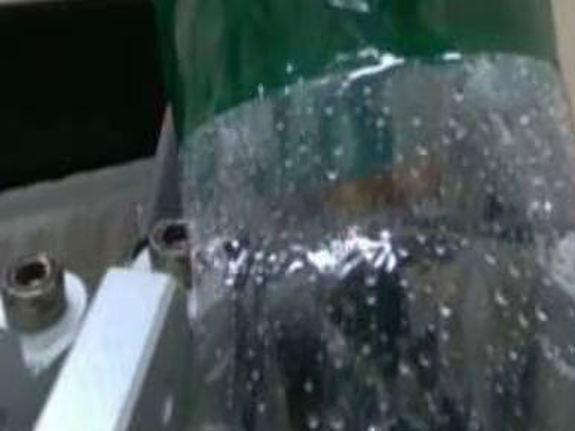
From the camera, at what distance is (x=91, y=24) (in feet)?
2.129

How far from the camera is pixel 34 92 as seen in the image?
639 mm

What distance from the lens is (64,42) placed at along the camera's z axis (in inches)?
25.20

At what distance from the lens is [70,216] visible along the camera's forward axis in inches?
26.06
